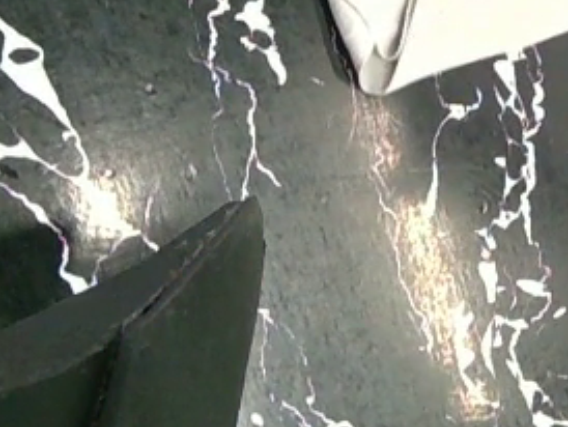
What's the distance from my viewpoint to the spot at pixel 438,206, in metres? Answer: About 0.276 m from the camera.
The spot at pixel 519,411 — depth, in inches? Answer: It's roughly 11.4 in from the lens.
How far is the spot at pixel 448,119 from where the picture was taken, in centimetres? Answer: Somewhere near 27.8 cm.
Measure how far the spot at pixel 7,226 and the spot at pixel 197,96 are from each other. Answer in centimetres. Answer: That's roughly 6.1 cm.
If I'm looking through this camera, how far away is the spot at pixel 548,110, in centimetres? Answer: 29.6 cm.
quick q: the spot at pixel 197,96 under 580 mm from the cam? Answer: Yes.
